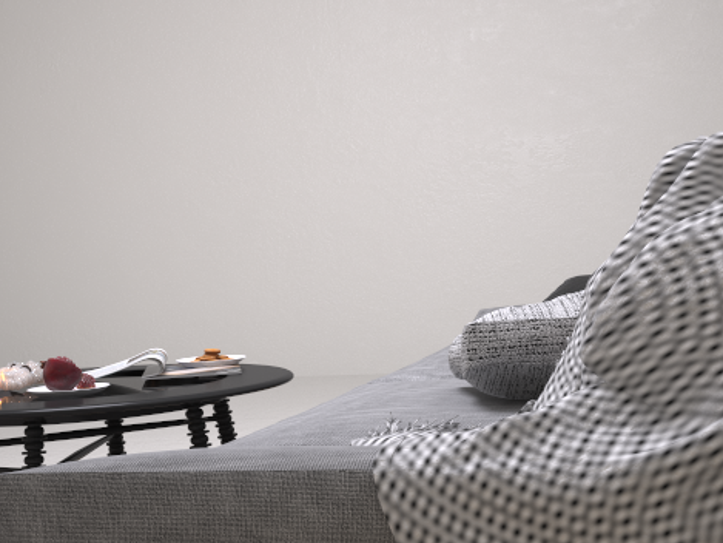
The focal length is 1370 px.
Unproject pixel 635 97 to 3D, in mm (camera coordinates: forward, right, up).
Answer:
(7390, 1506, 953)

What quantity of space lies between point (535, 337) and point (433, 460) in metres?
0.74

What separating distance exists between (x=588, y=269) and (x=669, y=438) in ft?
20.5

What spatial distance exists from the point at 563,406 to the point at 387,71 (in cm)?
649

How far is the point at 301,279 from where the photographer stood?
790 centimetres

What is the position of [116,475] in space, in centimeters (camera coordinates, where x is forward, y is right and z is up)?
(142, -25, -21)

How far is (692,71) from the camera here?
288 inches

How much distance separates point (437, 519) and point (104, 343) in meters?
7.09

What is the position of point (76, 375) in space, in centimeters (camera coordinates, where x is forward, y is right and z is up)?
(289, -59, -21)

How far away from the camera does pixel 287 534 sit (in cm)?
136

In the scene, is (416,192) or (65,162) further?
(65,162)

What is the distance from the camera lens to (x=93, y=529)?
141 cm

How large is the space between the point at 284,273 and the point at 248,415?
188 centimetres

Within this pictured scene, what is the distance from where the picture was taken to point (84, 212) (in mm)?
8229

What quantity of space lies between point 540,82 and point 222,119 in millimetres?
1868

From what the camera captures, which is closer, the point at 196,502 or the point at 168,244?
the point at 196,502

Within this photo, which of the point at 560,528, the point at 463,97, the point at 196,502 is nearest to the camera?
the point at 560,528

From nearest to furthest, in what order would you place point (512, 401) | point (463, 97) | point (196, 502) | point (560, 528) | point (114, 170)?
point (560, 528) → point (196, 502) → point (512, 401) → point (463, 97) → point (114, 170)

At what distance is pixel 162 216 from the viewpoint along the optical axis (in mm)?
8106

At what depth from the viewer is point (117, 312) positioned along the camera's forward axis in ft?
26.9

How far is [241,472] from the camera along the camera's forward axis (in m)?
1.39

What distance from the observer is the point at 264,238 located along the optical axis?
26.1 feet

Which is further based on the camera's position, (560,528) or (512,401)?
(512,401)
